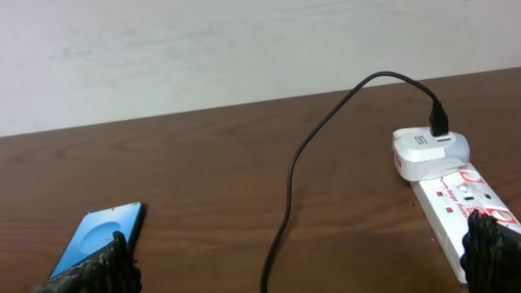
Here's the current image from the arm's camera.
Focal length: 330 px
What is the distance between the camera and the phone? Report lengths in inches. 15.0 inches
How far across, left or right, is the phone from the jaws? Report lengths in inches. 7.6 inches to the left
